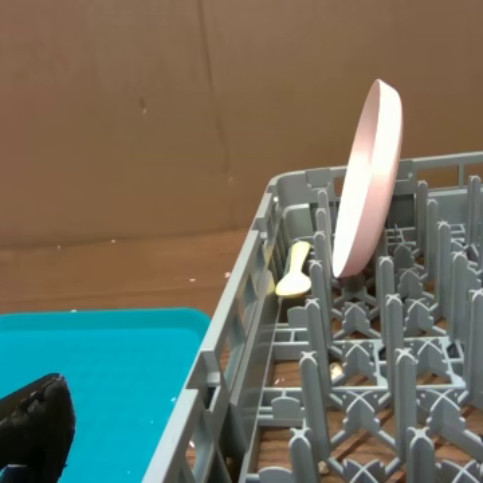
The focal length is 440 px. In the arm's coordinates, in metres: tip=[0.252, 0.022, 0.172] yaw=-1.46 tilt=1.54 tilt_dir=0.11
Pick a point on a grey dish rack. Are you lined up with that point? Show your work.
Grey dish rack: pixel (452, 317)
Spot straight below the gripper: below the picture
Offset right in the picture ≈ 0.115 m
Offset up in the picture ≈ 0.208 m
Picture right, in the arm's axes = (cos(yaw), sin(yaw)) = (cos(-1.46), sin(-1.46)) = (0.111, -0.994)
Picture up, in the arm's axes = (-sin(yaw), cos(yaw)) = (0.994, 0.111)
Move = offset right × picture right + offset up × picture up = 0.115 × (0.111, -0.994) + 0.208 × (0.994, 0.111) = (0.220, -0.091) m
New position = tip + move = (0.252, 0.022) + (0.220, -0.091) = (0.472, -0.069) m
Length of the move = √(0.220² + (-0.091)²) = 0.238 m
Lined up (within 0.02 m)? 0.238 ≥ 0.02, so no
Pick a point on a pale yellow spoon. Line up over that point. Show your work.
Pale yellow spoon: pixel (295, 283)
Spot straight below the gripper: below the picture
Offset right in the picture ≈ -0.005 m
Offset up in the picture ≈ 0.272 m
Picture right, in the arm's axes = (cos(yaw), sin(yaw)) = (cos(-1.46), sin(-1.46)) = (0.111, -0.994)
Picture up, in the arm's axes = (-sin(yaw), cos(yaw)) = (0.994, 0.111)
Move = offset right × picture right + offset up × picture up = -0.005 × (0.111, -0.994) + 0.272 × (0.994, 0.111) = (0.270, 0.035) m
New position = tip + move = (0.252, 0.022) + (0.270, 0.035) = (0.522, 0.057) m
Length of the move = √(0.270² + 0.035²) = 0.272 m
Already lined up (within 0.02 m)? 0.272 ≥ 0.02, so no
